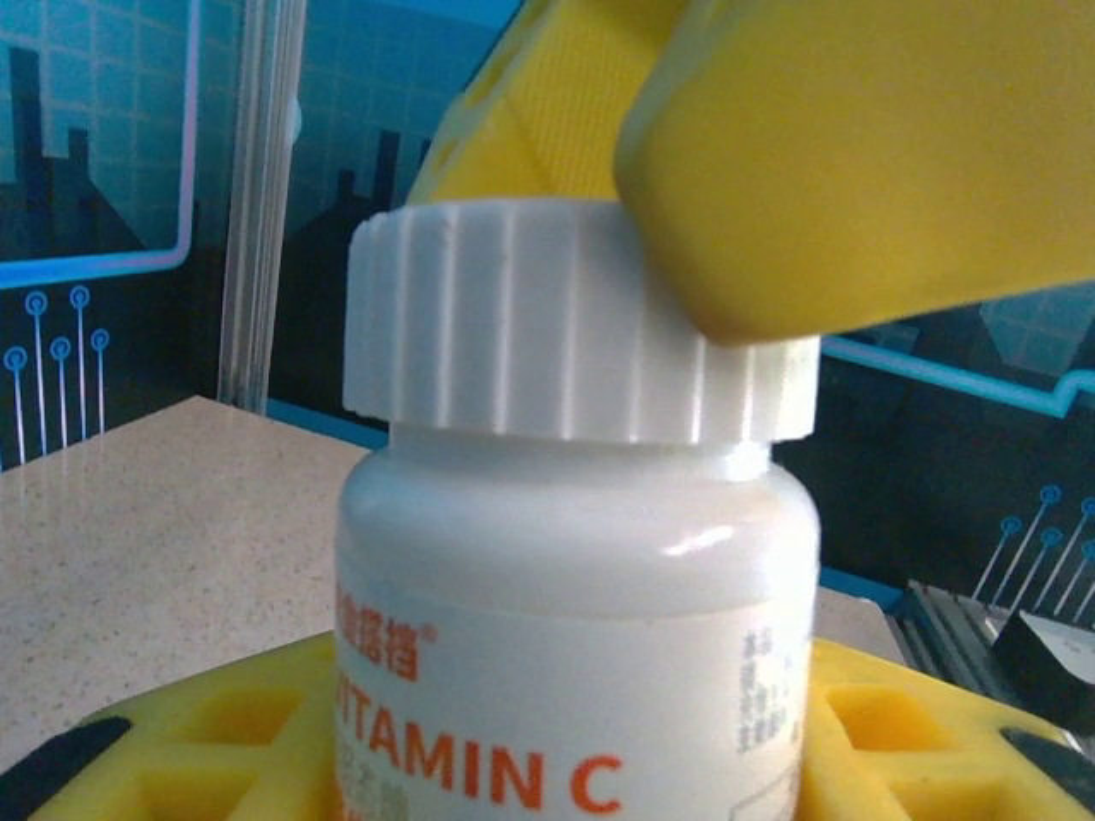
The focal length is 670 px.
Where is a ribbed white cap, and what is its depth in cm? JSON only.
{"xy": [515, 317], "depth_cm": 4.3}
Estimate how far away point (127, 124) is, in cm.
51.8
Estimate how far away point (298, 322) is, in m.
0.715
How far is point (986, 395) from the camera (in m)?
0.591
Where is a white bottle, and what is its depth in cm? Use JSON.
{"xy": [579, 543], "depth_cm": 4.5}
